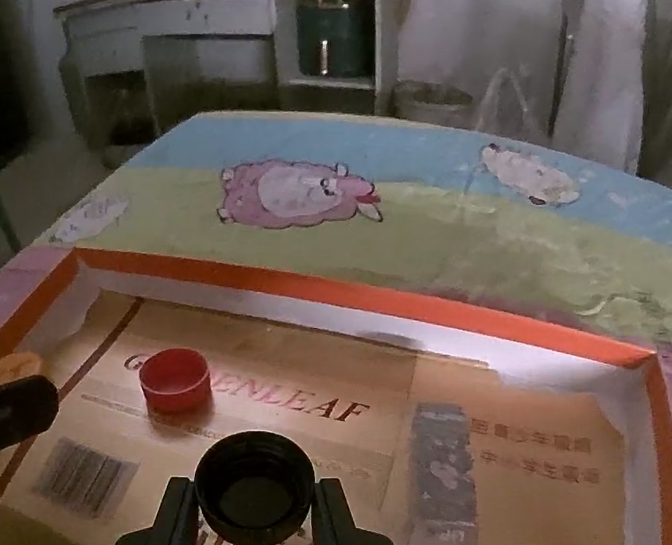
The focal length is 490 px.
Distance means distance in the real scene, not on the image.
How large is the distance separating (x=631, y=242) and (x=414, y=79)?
1.649 meters

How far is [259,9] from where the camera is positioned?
1366mm

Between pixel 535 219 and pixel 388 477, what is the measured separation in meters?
0.233

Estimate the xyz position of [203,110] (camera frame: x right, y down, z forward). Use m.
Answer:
(-0.470, -0.624, 1.740)

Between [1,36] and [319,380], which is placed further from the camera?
[1,36]

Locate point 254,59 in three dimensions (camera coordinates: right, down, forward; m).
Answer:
(-0.274, -0.817, 1.726)

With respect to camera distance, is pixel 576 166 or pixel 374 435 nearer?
pixel 374 435

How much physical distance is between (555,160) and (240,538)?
42.7cm

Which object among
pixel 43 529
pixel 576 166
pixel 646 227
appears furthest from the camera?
pixel 576 166

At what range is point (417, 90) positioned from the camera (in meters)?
1.736

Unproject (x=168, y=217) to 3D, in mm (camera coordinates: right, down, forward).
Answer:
(-114, -41, 326)

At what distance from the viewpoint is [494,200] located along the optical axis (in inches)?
13.64

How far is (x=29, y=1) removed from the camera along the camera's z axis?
6.275 feet

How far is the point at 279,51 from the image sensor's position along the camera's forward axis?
1.466 meters

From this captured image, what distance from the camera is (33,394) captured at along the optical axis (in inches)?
4.97

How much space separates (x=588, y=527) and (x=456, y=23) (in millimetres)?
1839

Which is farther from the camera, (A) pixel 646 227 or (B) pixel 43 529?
(A) pixel 646 227

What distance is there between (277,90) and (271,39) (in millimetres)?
246

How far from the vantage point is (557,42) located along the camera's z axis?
155.8 centimetres

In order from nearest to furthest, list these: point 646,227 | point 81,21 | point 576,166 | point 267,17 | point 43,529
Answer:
point 43,529
point 646,227
point 576,166
point 267,17
point 81,21

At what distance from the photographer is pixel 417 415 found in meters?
0.174

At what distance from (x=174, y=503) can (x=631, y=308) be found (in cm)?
27.6

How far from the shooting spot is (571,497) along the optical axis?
161 mm
